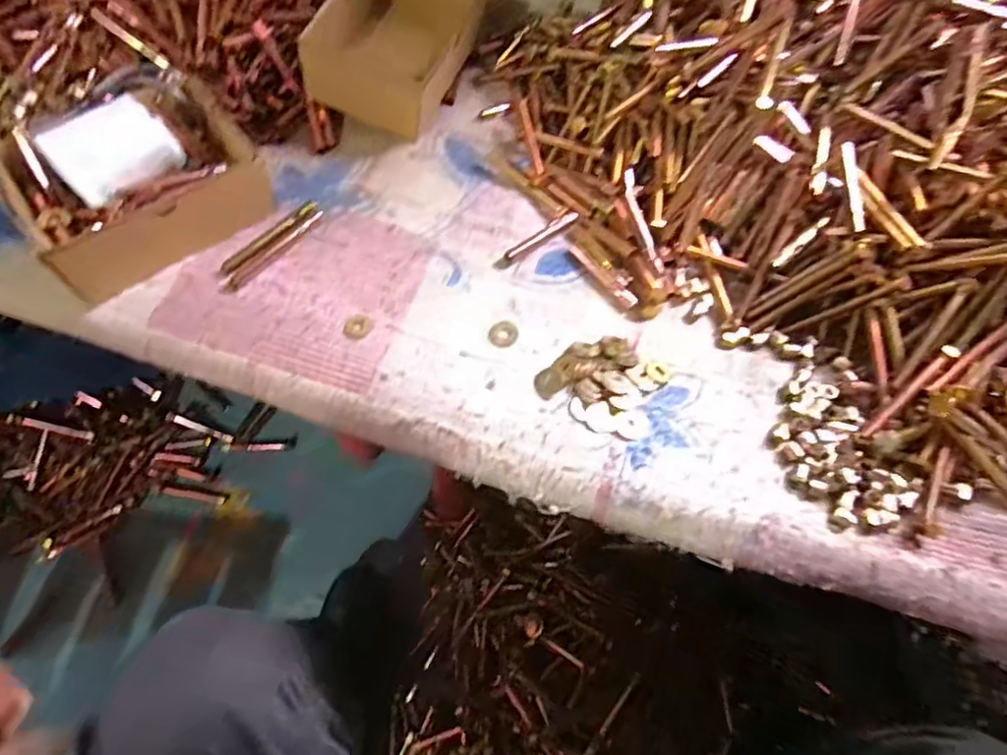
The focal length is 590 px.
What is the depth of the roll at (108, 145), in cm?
50.7
